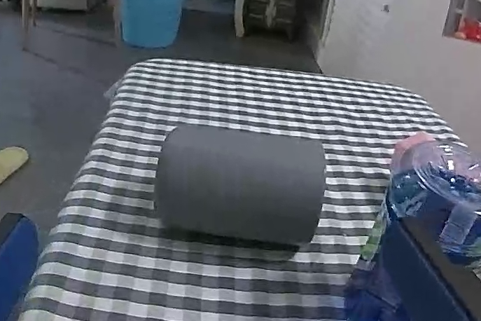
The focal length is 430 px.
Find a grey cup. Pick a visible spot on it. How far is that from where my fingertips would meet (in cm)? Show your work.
Where the fingertips would meet: pixel (208, 209), depth ≈ 13.1 cm
Grey cup: pixel (237, 181), depth ≈ 24.9 cm
Forward = object depth − fingertip depth = 24.9 − 13.1 = 11.8 cm
Right of the fingertips ≈ 1.7 cm
Down from the fingertips ≈ 1.5 cm
Distance = √(forward² + right² + down²) = √(11.8² + 1.7² + 1.5²) = 12.0 cm
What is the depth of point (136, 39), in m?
2.05
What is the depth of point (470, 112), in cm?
132.7
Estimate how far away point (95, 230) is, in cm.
26.9
